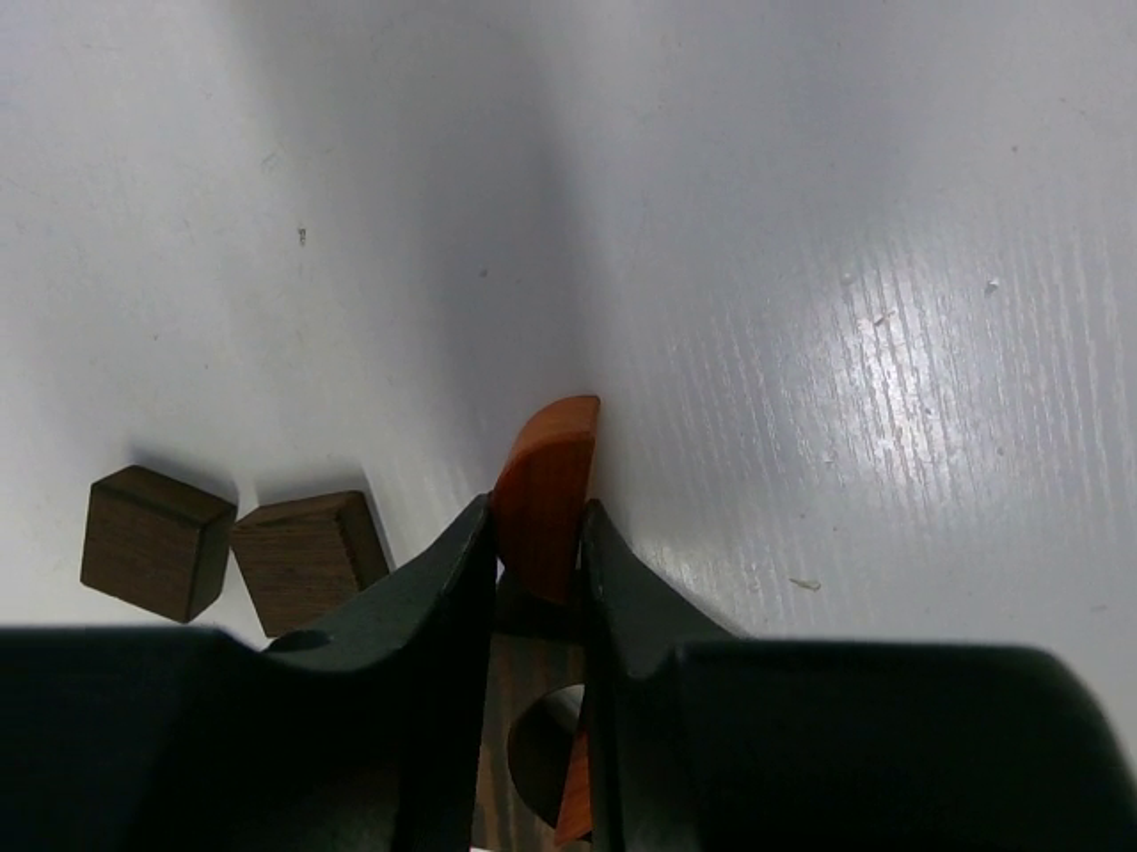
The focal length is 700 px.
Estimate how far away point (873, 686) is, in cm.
3.3
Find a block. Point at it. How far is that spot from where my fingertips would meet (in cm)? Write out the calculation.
Where the fingertips would meet: pixel (538, 513), depth ≈ 14.9 cm
Block: pixel (155, 545), depth ≈ 16.6 cm
Forward = object depth − fingertip depth = 16.6 − 14.9 = 1.7 cm
Right of the fingertips ≈ -9.3 cm
Down from the fingertips ≈ 1.0 cm
Distance = √(forward² + right² + down²) = √(1.7² + (-9.3)² + 1.0²) = 9.5 cm
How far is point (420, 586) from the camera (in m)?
0.097
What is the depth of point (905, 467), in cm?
14.7
